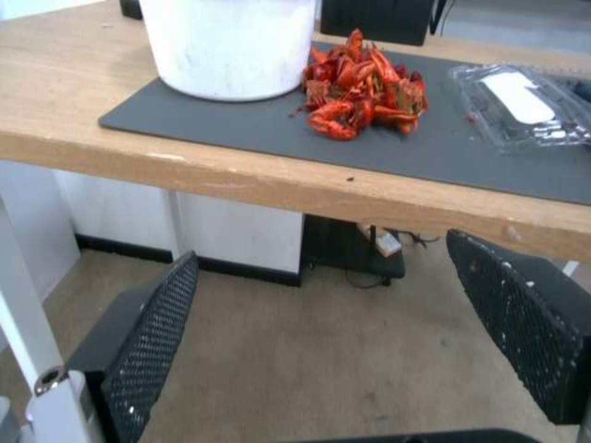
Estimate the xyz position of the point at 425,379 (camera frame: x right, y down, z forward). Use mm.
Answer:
(425, 377, 982)

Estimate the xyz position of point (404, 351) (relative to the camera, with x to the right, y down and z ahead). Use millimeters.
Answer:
(381, 325, 1045)

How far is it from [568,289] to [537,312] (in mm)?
11

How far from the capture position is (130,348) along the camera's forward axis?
0.076 metres

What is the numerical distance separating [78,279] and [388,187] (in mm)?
1315

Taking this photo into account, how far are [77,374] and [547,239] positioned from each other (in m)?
0.282

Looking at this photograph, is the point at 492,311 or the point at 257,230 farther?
the point at 257,230

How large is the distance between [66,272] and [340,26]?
4.014 ft

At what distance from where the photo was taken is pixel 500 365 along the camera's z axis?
1.051m

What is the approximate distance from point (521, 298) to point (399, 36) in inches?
26.47

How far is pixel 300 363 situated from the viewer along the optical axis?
0.982 meters

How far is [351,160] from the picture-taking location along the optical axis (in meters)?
0.257

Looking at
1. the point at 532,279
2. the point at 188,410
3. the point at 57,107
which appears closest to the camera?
the point at 532,279

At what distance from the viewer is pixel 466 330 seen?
44.78 inches

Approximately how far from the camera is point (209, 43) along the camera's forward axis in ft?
0.954

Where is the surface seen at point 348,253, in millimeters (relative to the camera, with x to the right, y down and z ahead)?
(227, 85, 1298)

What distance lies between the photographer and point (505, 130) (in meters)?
0.320

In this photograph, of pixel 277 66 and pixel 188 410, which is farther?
pixel 188 410

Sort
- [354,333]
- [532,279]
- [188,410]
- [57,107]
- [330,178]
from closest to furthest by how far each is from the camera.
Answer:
[532,279] → [330,178] → [57,107] → [188,410] → [354,333]

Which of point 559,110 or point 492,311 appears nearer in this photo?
point 492,311

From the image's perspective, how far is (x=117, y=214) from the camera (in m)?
1.180

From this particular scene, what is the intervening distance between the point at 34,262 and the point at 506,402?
1644 mm

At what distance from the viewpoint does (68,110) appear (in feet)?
0.953
